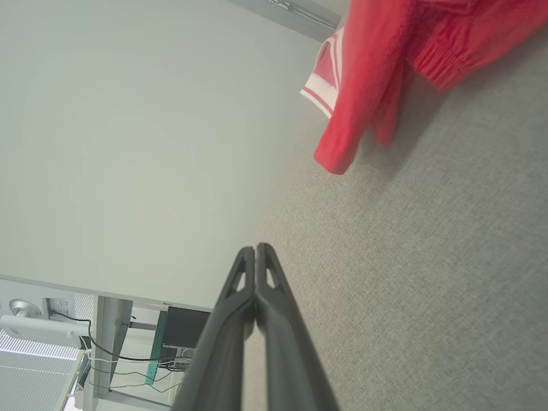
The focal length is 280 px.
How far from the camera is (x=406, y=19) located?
16.1 centimetres

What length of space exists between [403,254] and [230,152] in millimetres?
670

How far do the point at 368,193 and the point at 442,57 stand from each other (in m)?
0.10

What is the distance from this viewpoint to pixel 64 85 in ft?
2.18

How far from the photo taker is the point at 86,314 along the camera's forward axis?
113.0cm

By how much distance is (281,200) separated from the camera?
0.42 meters

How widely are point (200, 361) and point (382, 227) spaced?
17.8 centimetres

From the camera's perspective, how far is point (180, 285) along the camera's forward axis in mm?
994

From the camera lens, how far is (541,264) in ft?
0.41

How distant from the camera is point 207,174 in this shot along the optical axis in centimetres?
81.8

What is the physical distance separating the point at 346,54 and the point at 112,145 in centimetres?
73.4

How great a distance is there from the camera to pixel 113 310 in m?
1.09

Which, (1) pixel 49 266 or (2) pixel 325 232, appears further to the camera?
(1) pixel 49 266

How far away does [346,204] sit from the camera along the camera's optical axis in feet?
0.84

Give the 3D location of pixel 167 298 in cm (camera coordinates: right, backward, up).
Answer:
(-40.5, -101.2, -35.4)

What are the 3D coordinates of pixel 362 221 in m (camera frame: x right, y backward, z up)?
(0.070, -0.231, -0.013)

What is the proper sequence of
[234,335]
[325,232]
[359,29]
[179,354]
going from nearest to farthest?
[234,335], [359,29], [325,232], [179,354]

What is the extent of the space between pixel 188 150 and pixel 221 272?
44.8 cm

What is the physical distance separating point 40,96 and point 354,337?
0.86 m

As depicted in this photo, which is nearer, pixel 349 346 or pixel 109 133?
pixel 349 346

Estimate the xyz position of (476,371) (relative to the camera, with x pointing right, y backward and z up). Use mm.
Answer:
(101, -138, -83)

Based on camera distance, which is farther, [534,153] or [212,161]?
[212,161]

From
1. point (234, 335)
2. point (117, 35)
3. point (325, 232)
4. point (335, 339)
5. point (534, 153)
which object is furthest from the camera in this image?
point (117, 35)
